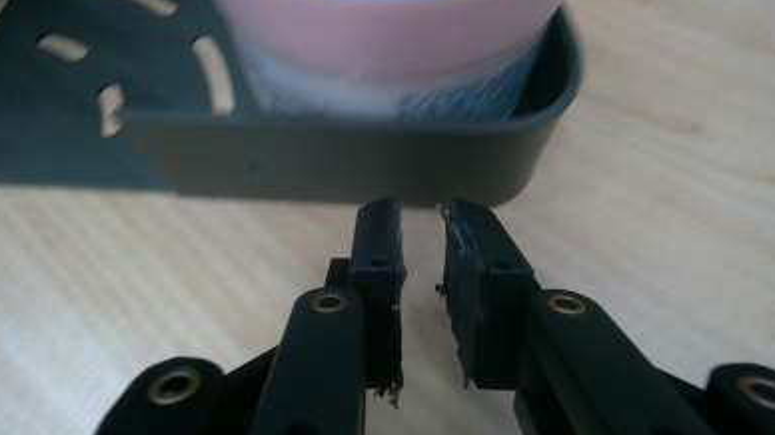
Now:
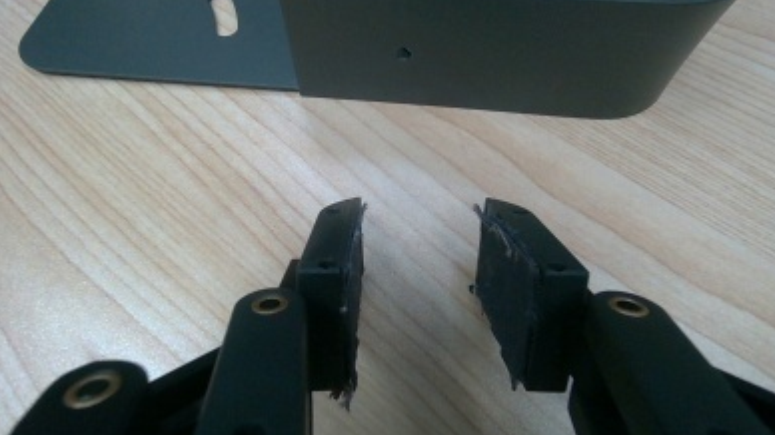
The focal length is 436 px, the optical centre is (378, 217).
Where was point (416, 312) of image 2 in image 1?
hidden
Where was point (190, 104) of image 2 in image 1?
[69, 207]
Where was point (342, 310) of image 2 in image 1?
on the gripper
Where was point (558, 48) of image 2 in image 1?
[403, 160]
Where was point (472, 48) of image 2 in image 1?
[321, 161]
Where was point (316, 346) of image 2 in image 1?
on the gripper
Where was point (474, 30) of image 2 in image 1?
[317, 148]
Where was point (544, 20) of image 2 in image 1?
[380, 140]
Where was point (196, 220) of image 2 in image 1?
[62, 335]
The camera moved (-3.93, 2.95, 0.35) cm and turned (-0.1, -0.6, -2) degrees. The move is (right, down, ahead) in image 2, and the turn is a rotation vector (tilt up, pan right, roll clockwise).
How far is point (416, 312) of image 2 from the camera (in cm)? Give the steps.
Match in image 1: hidden, so can't triangulate
Depth by eye ≈ 10.7 cm
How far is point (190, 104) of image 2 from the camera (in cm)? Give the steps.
Match in image 1: (69, 207)
Lens distortion: small
Corrected for the turn = (69, 207) rotated by (0.1, 0.6, 2) degrees = (76, 196)
Disparity in x = 76 - 190 = -114 px
Pixels from centre = 76 - 378 = -302 px
Depth = (focal length × move right - pixels from centre × move ahead) / disparity = (436 × (-3.93) - (-302) × 0.35) / (-114) = (-1713.48 - (-105.7)) / (-114) = -1607.78 / (-114) = 14.1 cm
